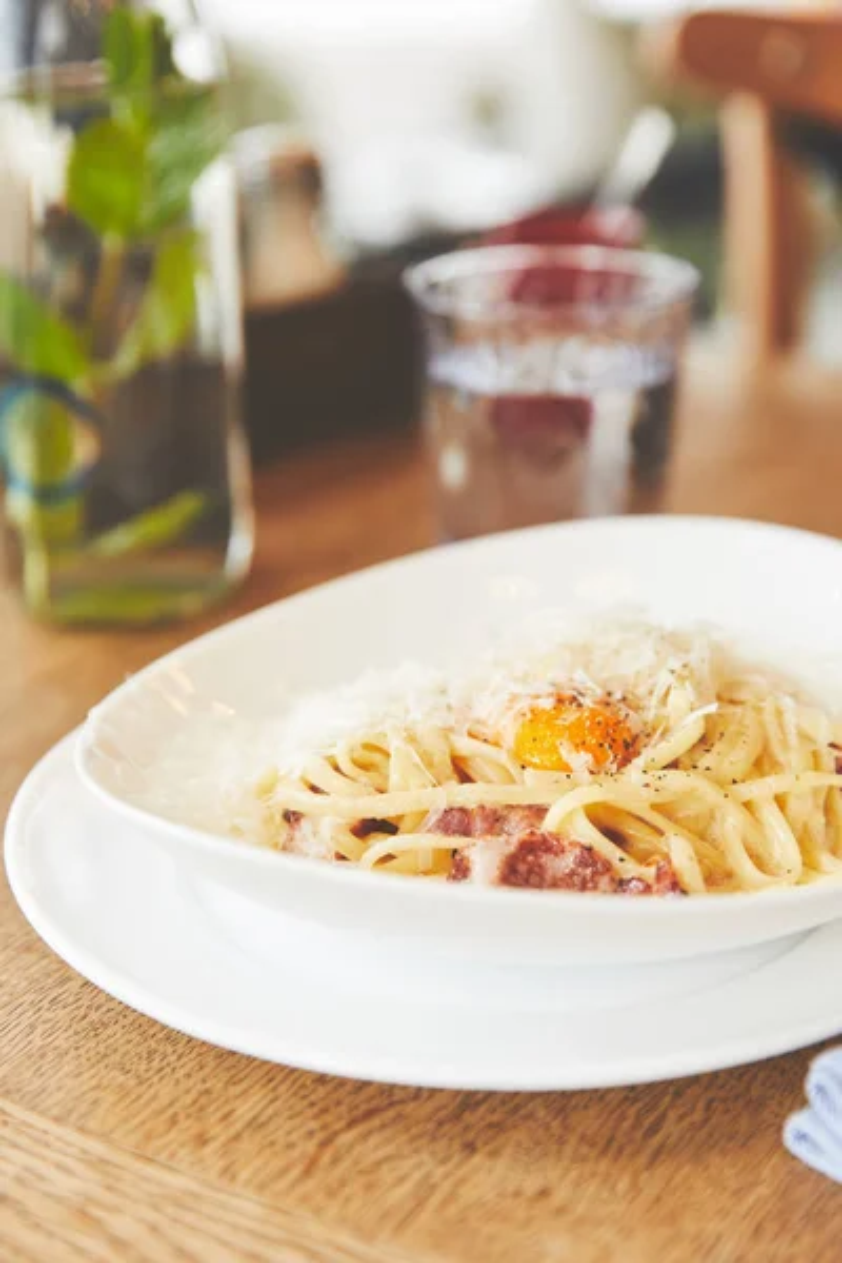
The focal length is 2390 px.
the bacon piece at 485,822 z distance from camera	0.530 meters
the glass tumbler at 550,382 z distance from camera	0.714 meters
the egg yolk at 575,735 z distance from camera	0.545 meters
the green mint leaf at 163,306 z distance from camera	0.705 meters
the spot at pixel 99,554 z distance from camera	0.721 meters
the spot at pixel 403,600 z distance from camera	0.637 meters
